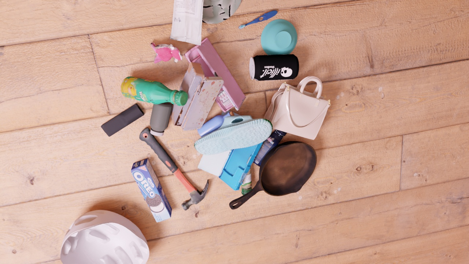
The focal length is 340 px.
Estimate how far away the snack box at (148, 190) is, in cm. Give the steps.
Edge pixels: (138, 161), (166, 219)
Real span across the line of sight ≈ 22.7 cm
Span in pixels = √((166 − 138)² + (219 − 161)²) = 64 px
Distance from the camera = focal length × real span ÷ span in pixels = 340 × 22.7 ÷ 64 = 120.6 cm
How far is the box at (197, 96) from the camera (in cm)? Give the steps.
Edge pixels: (201, 66), (173, 123)
Real span across the line of sight ≈ 19.5 cm
Span in pixels = √((201 − 173)² + (123 − 66)²) = 64 px
Distance from the camera = focal length × real span ÷ span in pixels = 340 × 19.5 ÷ 64 = 103.6 cm
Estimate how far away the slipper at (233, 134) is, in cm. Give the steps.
Edge pixels: (194, 147), (272, 127)
Real span across the line of sight ≈ 26.0 cm
Span in pixels = √((272 − 194)² + (147 − 127)²) = 81 px
Distance from the camera = focal length × real span ÷ span in pixels = 340 × 26.0 ÷ 81 = 109.1 cm
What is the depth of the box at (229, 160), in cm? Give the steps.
Edge pixels: (234, 113), (234, 190)
Real span across the line of sight ≈ 26.9 cm
Span in pixels = 190 − 113 = 77 px
Distance from the camera = focal length × real span ÷ span in pixels = 340 × 26.9 ÷ 77 = 118.8 cm
